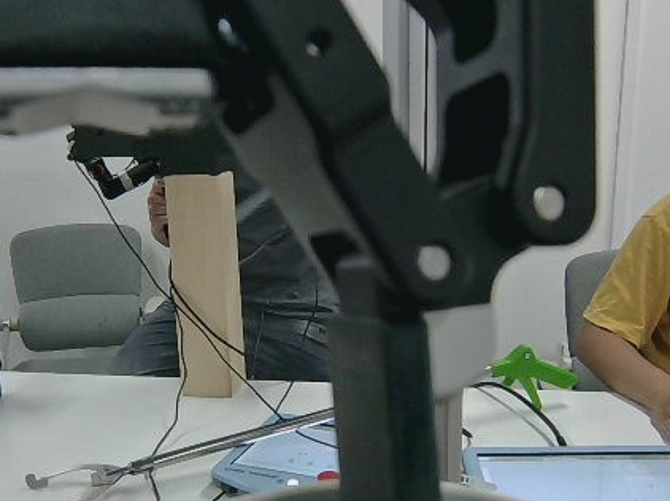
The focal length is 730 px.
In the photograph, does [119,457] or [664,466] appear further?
[119,457]

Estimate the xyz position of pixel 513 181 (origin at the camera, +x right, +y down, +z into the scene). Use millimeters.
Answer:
(32, -12, 135)

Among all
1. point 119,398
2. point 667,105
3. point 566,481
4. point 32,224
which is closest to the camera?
point 566,481

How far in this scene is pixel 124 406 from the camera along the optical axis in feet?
4.12

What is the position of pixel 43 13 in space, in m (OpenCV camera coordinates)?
(-0.042, -0.034, 0.106)

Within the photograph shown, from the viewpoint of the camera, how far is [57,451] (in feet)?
3.58

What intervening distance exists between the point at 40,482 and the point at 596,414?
0.85 meters

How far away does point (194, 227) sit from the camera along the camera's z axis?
124.3 cm

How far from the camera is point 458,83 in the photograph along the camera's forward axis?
5.87 inches

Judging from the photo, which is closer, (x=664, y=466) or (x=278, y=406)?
(x=664, y=466)

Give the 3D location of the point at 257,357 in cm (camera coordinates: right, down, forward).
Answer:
(-16.8, 23.4, 158.3)

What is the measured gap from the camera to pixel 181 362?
1.29m

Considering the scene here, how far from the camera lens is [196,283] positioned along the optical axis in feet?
4.14

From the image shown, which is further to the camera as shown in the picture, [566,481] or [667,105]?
[667,105]

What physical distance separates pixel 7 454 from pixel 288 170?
112.2cm

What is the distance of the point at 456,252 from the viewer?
0.13 metres

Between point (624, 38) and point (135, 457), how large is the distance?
6.423 ft

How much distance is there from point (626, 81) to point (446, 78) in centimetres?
239.8

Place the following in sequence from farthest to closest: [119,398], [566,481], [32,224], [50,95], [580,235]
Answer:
[32,224]
[119,398]
[566,481]
[580,235]
[50,95]

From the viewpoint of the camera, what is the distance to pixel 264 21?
111 millimetres

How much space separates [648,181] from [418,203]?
2.48 metres

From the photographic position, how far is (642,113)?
235.2 cm
